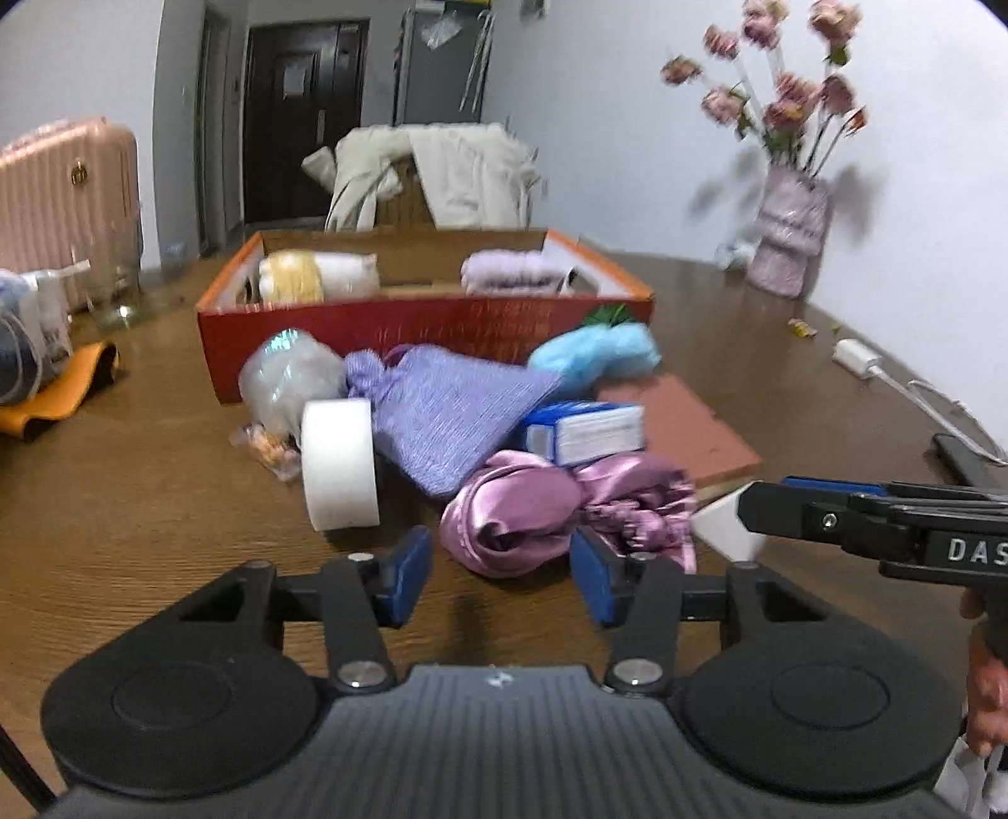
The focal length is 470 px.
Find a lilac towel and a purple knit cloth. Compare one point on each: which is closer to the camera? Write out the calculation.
Lilac towel: at (488, 271), depth ≈ 45.7 cm
Purple knit cloth: at (446, 411), depth ≈ 22.6 cm
Depths: 22.6 < 45.7
Closer: purple knit cloth
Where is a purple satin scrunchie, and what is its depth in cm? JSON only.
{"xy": [512, 518], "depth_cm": 18.5}
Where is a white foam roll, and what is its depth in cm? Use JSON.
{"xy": [337, 450], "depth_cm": 18.4}
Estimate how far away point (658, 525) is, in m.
0.200
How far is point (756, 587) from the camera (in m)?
0.083
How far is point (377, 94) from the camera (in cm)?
361.8
